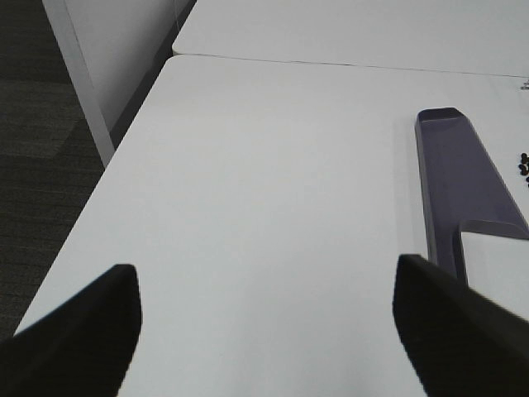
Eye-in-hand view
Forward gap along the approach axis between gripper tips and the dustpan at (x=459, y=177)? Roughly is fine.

I'd say 35 cm.

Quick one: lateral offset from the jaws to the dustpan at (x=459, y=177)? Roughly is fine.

It's 24 cm to the right.

